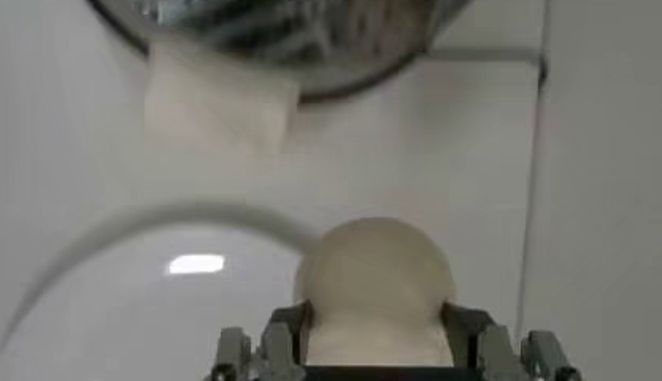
> What's the depth to pixel column 483, row 223? Measure in millimeters. Format: JSON
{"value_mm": 533}
> Quick one: depth of pixel column 186, row 46? Measure in millimeters. Format: JSON
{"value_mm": 289}
> Is pixel column 353, row 191 less than 250 millimeters out from the lens? Format: JSON
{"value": false}
